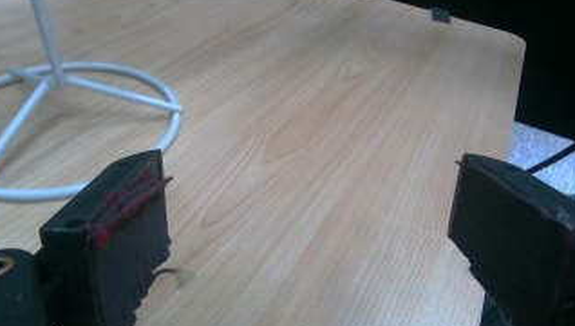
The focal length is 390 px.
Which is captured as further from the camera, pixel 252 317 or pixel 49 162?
pixel 49 162

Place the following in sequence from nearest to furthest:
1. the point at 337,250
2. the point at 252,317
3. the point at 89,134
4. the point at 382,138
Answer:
the point at 252,317, the point at 337,250, the point at 89,134, the point at 382,138

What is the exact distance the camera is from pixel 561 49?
115.0 centimetres

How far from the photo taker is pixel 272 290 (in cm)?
16.5

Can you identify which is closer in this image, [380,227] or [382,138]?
[380,227]

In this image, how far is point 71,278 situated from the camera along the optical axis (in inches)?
2.57

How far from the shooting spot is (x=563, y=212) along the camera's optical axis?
0.232 feet

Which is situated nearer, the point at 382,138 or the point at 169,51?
the point at 382,138

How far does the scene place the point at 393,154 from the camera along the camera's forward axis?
25.0 cm

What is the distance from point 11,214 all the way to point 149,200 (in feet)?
0.44

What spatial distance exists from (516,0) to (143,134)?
123.4cm

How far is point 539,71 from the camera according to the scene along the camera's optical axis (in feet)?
3.94

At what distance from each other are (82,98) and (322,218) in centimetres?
17.7

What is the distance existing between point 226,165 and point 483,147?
0.571ft

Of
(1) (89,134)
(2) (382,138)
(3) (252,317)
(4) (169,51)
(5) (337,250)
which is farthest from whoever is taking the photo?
(4) (169,51)

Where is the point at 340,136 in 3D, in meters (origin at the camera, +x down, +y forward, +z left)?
(-0.017, 0.258, -0.035)

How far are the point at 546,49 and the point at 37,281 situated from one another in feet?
4.60

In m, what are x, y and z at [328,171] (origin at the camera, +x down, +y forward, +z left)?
(0.005, 0.230, -0.023)

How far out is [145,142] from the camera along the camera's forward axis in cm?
22.8

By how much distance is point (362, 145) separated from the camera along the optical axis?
0.25 m

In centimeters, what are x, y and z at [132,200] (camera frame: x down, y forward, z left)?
(0.8, 7.9, 3.2)

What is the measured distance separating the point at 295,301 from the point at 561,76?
52.92 inches

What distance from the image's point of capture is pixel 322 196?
0.700 ft
